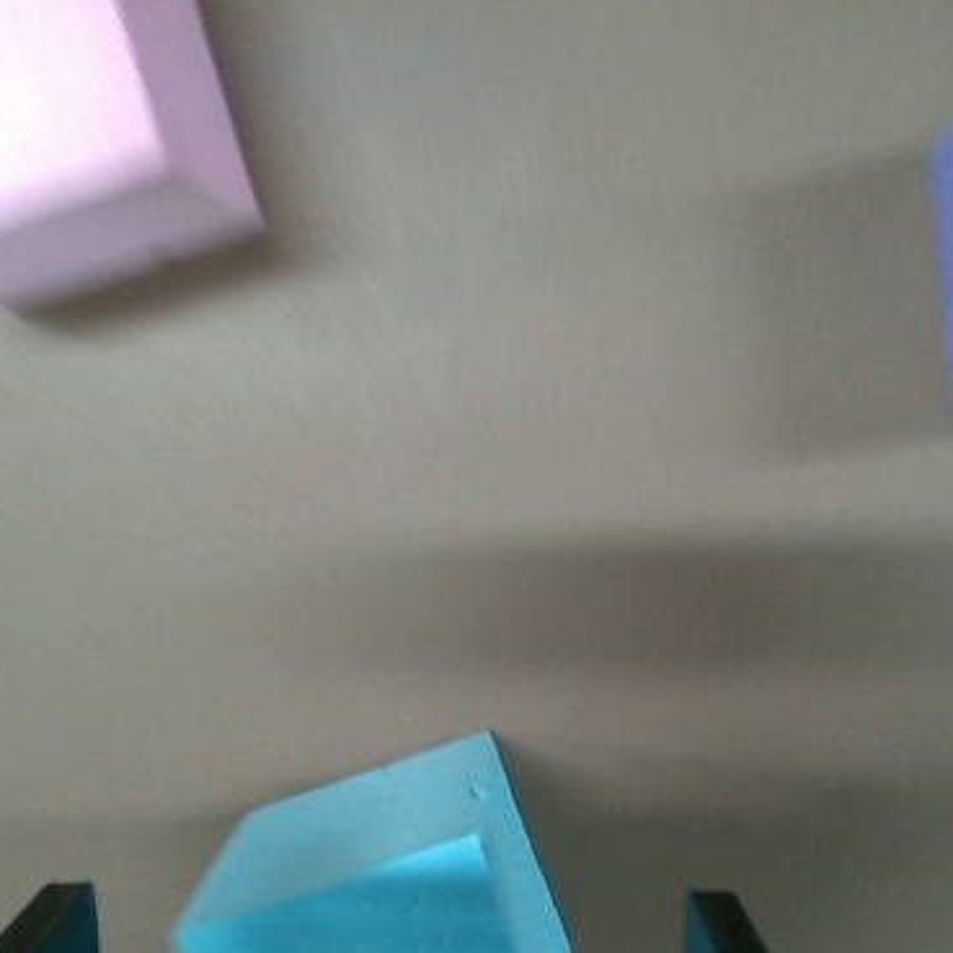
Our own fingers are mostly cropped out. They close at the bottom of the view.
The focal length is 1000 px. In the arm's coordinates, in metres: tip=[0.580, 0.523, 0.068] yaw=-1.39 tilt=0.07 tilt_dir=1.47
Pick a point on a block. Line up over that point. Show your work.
Block: pixel (370, 943)
Going straight down, the gripper lands at: (414, 862)
Gap right in the picture: about -0.009 m
Gap up in the picture: about -0.017 m
Picture right, in the arm's axes = (cos(yaw), sin(yaw)) = (cos(-1.39), sin(-1.39)) = (0.180, -0.984)
Picture up, in the arm's axes = (-sin(yaw), cos(yaw)) = (0.984, 0.180)
Move = gap right * picture right + gap up * picture up = -0.009 * (0.180, -0.984) + (-0.017) * (0.984, 0.180) = (-0.018, 0.006) m
Goal = tip + move = (0.580, 0.523) + (-0.018, 0.006) = (0.562, 0.529) m
Length of the move = sqrt((-0.018)^2 + 0.006^2) = 0.019 m
Lined up to begin with (within 0.02 m)? 0.019 < 0.02, so yes
